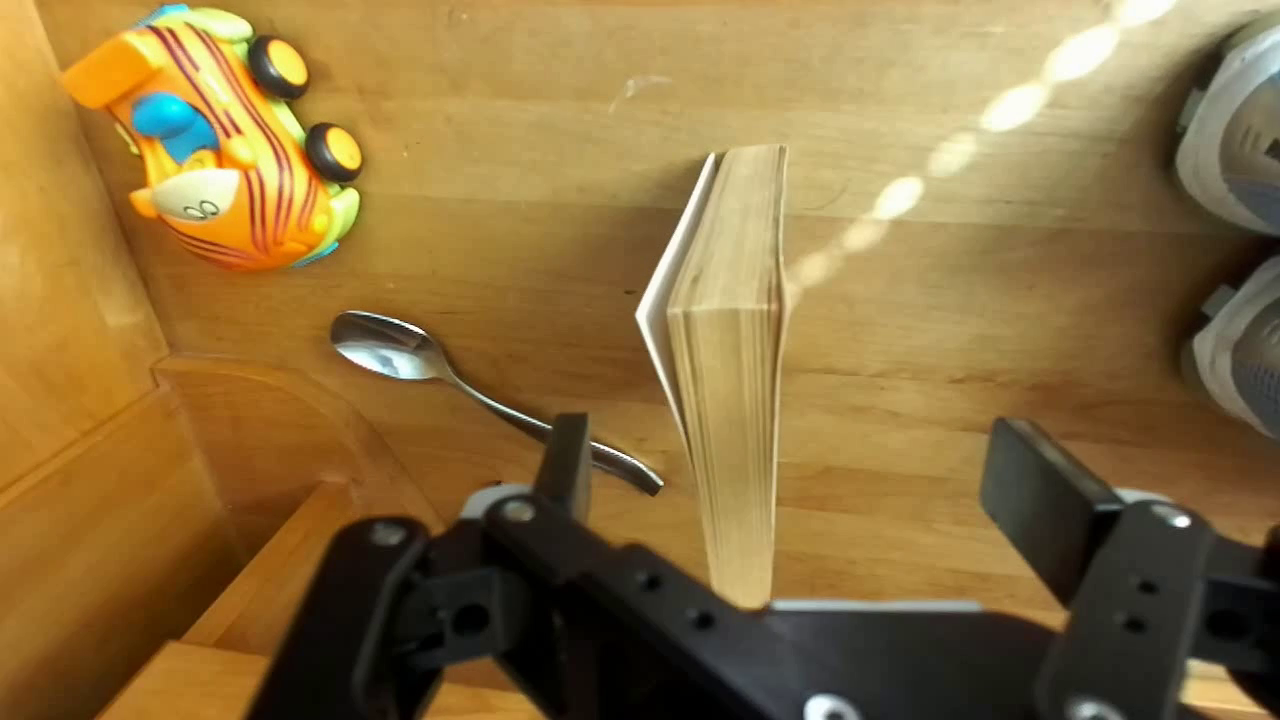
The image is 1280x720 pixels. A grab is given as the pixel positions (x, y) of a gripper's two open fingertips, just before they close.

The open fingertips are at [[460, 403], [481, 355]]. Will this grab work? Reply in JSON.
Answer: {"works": true}

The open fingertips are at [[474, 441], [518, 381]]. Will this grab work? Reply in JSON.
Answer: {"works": false, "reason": "off_balance"}

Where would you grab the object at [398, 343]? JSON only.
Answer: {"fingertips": [[396, 397], [447, 304]]}

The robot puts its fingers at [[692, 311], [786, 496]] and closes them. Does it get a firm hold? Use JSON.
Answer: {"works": false, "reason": "too_narrow"}

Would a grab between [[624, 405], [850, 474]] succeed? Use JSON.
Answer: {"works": true}

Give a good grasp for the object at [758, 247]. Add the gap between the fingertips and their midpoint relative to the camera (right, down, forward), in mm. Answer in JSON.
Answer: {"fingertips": [[655, 404], [815, 413]], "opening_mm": 50, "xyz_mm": [28, 15, 233]}

